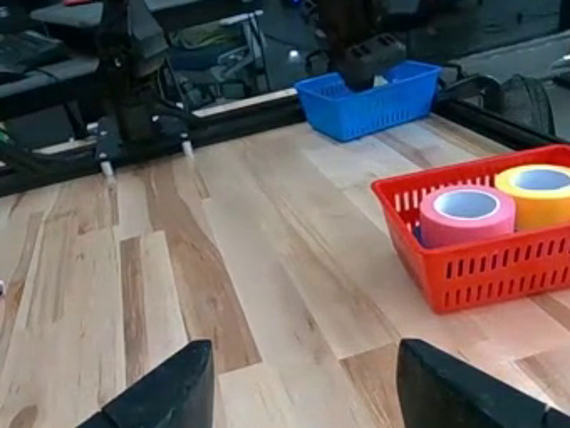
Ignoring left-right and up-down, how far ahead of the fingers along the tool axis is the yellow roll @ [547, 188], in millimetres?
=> About 274 millimetres.
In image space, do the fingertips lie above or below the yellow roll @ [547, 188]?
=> The fingertips appear below the yellow roll @ [547, 188] in the picture.
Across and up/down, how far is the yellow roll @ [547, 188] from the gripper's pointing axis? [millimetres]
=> The gripper should go 188 millimetres right and 24 millimetres down.
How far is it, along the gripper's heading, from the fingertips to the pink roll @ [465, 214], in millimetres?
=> 258 millimetres or so.
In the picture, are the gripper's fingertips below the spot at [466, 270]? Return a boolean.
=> True.
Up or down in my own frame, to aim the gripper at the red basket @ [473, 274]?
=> In the gripper frame, pointing straight at the red basket @ [473, 274] requires the gripper to move down.
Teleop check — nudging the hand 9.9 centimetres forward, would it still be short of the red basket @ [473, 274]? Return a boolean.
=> True
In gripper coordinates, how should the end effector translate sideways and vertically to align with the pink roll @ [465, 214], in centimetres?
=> To center the pink roll @ [465, 214] on the tool axis, the gripper moves 12.7 centimetres right and 3.8 centimetres down.
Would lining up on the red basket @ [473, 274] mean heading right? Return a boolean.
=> True
